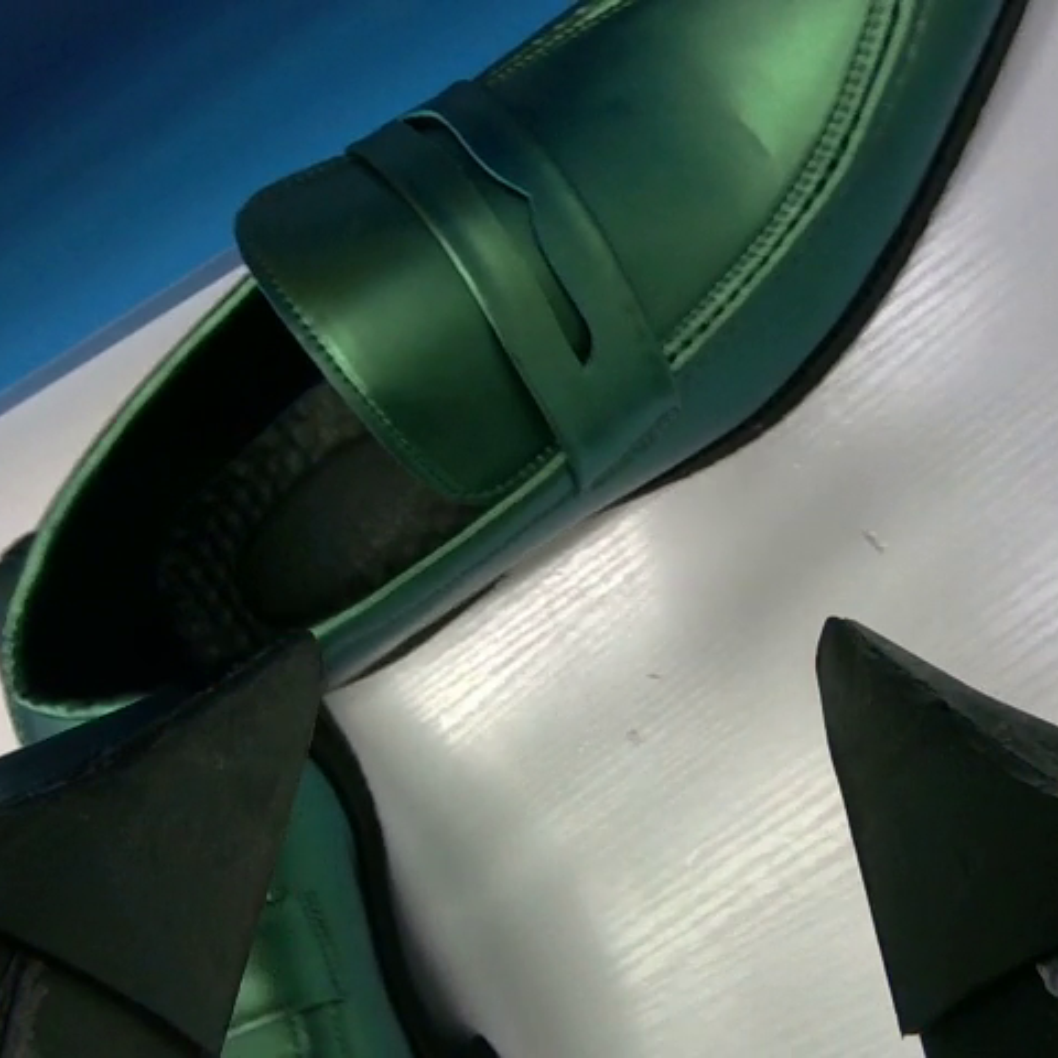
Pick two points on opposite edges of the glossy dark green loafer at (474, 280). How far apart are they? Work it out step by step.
Real span ≈ 9.5 cm
Edges: (383, 129), (608, 503)
Apparent span = √((608 - 383)² + (503 - 129)²) = 436 px
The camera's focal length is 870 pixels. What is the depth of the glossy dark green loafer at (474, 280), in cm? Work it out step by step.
Distance = focal length × real span / apparent span = 870 × 9.5 / 436 = 19.0 cm
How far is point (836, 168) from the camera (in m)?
0.186
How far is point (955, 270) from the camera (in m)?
0.223
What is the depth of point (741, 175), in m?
0.184
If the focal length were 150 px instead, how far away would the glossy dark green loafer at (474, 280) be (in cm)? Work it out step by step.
Distance = focal length × real span / apparent span = 150 × 9.5 / 436 = 3.3 cm
